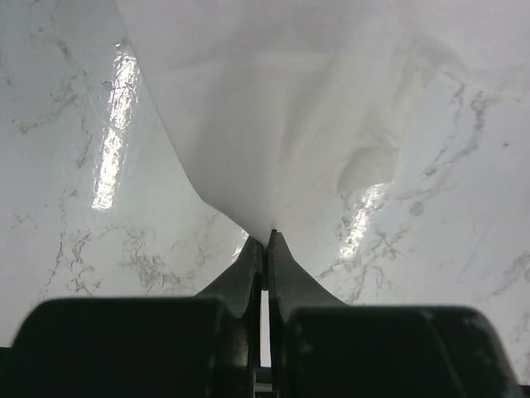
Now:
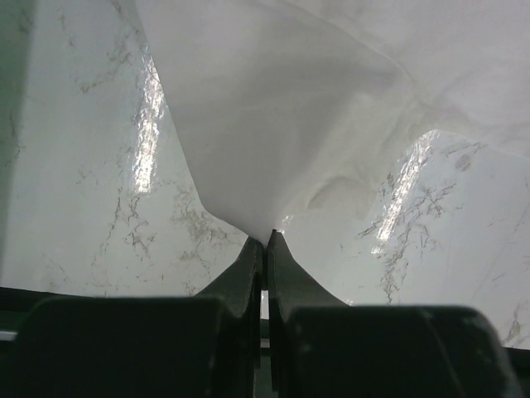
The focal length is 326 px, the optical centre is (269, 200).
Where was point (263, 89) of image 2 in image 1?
[219, 135]
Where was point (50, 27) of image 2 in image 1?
out of view
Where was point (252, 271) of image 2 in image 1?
on the gripper
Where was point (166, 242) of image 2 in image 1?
[114, 288]
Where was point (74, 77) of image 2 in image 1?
[12, 117]
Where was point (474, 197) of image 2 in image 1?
[427, 240]
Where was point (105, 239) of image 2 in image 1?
[44, 285]
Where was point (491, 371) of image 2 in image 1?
on the gripper
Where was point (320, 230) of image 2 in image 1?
hidden
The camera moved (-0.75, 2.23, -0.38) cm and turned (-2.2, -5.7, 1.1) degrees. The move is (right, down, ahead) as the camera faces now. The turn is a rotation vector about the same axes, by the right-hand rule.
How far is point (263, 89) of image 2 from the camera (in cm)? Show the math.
In image 1: (219, 135)
Lens distortion: small
Corrected for the turn = (219, 135) rotated by (2.2, 5.7, -1.1) degrees = (250, 123)
Disparity in y = 123 - 89 = 34 px
Pixels from centre = 123 - 200 = -77 px
Depth = (focal length * move down - pixels from centre * move ahead) / disparity = (326 * 2.23 - (-77) * (-0.38)) / 34 = (726.98 - 29.26) / 34 = 697.72 / 34 = 20.5 cm
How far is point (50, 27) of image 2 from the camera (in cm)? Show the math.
In image 1: out of view, so can't triangulate
Depth by eye: about 17.4 cm
